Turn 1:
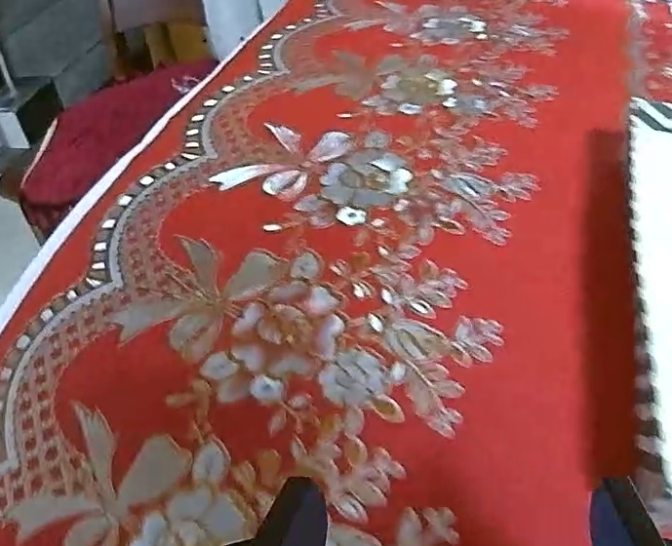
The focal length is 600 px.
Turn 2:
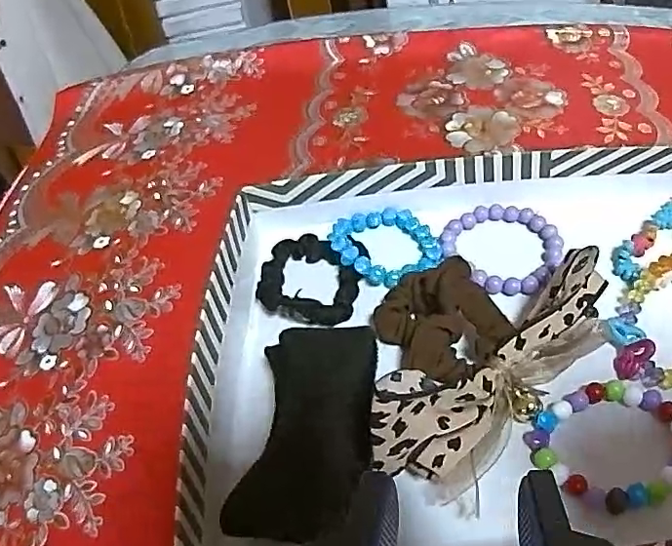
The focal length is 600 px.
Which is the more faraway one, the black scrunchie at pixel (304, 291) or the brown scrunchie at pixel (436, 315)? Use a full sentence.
Between the black scrunchie at pixel (304, 291) and the brown scrunchie at pixel (436, 315), the greater distance from the camera belongs to the black scrunchie.
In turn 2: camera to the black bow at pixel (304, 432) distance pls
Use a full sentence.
The camera is separated from the black bow at pixel (304, 432) by 9.2in.
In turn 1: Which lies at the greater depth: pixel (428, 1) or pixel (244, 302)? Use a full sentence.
Out of pixel (428, 1) and pixel (244, 302), the one further from the camera is pixel (428, 1).
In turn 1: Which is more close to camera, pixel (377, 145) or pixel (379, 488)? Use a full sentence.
Of pixel (377, 145) and pixel (379, 488), the camera is closer to pixel (379, 488).
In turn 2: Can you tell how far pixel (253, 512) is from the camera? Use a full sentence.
Seen from the camera, pixel (253, 512) lies at a depth of 8.8in.
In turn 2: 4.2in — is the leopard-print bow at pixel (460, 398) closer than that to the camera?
No.
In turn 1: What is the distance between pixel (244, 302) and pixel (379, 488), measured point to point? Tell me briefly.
Taking depth into account, pixel (244, 302) and pixel (379, 488) are 4.3in apart.
